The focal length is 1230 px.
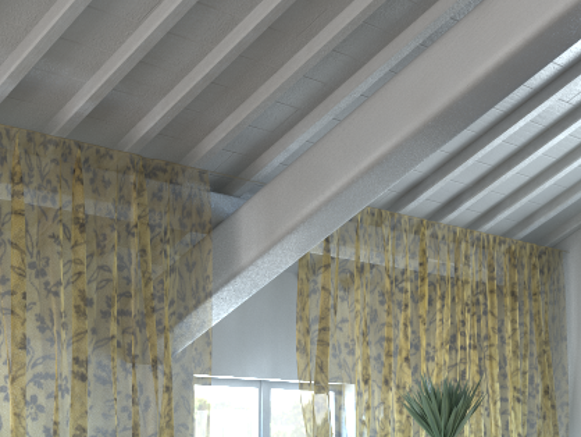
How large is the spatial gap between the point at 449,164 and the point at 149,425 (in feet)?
14.7

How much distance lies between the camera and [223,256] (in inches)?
250

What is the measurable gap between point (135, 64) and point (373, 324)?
8.54 metres

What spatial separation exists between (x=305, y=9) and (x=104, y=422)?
6.03 metres

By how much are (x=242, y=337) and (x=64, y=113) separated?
2361mm

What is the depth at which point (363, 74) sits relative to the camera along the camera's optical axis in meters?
6.12

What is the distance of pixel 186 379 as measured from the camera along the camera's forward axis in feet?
37.7

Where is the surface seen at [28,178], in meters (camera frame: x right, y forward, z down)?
(-2.23, 10.53, -0.33)

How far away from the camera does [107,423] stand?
10.7m

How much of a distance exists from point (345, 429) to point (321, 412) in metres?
10.4

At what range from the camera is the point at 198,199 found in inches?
451

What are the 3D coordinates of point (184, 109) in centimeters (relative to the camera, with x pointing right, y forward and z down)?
(-51, 593, -51)

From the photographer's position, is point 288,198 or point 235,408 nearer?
point 288,198

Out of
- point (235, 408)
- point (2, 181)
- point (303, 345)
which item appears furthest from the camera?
point (303, 345)

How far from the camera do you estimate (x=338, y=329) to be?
512 inches

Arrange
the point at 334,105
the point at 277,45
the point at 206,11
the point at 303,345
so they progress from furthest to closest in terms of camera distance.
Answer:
the point at 303,345 → the point at 334,105 → the point at 277,45 → the point at 206,11

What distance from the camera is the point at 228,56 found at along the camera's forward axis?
18.3ft

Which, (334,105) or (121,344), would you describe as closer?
(334,105)

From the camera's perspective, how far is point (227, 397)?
7551 millimetres

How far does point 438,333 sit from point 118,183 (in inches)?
333

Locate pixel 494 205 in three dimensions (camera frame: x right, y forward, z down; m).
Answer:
(1.31, 8.02, -0.08)

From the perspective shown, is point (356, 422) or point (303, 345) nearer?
point (356, 422)

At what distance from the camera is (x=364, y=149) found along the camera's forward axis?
5.81m
